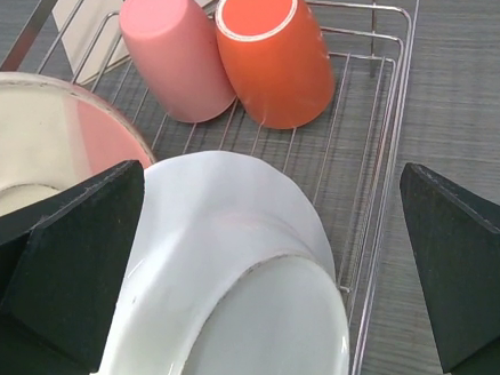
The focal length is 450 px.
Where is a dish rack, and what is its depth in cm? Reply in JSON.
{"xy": [338, 157], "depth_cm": 37.7}
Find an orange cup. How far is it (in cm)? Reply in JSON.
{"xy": [272, 47], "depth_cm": 29.1}
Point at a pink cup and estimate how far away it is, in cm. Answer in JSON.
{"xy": [168, 33], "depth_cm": 30.5}
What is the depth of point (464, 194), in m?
0.11
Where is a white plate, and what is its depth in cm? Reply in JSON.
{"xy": [33, 134], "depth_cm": 26.8}
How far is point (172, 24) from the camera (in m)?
0.30
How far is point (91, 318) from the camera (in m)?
0.11
